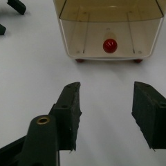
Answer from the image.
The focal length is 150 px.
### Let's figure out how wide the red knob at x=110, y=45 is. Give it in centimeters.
1.9 centimeters

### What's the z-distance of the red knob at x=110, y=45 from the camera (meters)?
0.195 meters

